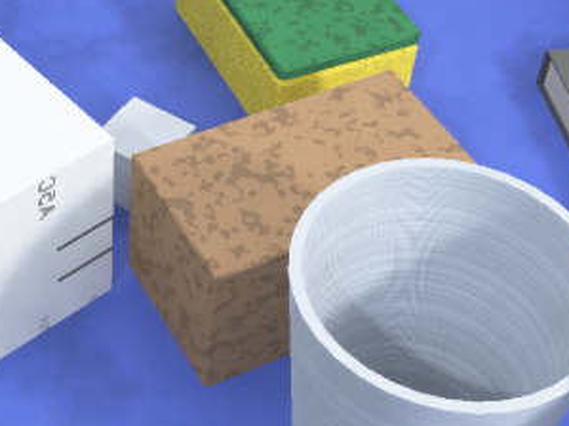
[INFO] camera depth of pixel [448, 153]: 17.0 in
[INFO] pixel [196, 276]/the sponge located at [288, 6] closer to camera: pixel [196, 276]
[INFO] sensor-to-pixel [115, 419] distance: 16.4 in
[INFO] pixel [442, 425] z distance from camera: 12.4 in
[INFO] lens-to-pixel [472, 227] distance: 14.6 in
